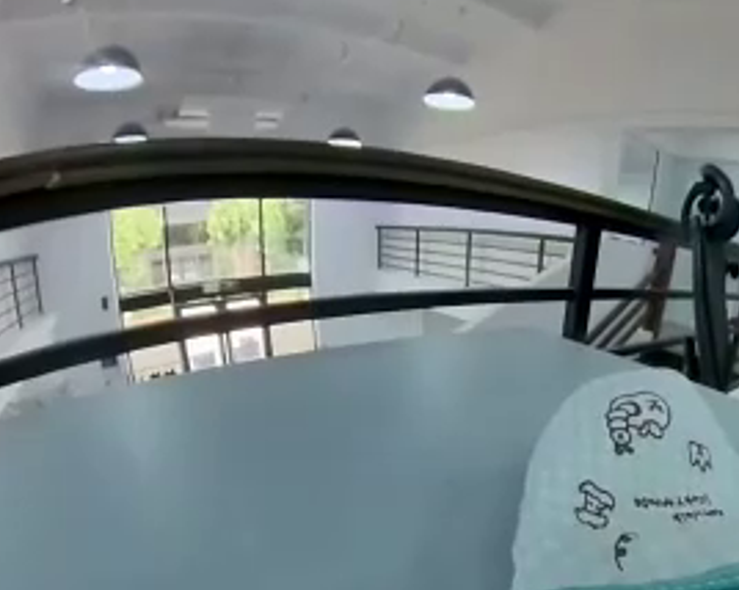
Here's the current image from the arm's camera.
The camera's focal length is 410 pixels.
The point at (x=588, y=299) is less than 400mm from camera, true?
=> No.
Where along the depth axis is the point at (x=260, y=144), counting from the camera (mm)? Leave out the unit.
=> 613
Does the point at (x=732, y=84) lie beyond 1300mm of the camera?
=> Yes.
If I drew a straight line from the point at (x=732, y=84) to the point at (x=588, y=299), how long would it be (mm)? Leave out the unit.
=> 3853
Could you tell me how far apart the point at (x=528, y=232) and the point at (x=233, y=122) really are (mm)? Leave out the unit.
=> 4280
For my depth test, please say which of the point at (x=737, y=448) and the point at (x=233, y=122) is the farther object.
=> point at (x=233, y=122)
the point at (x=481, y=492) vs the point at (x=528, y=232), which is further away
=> point at (x=528, y=232)
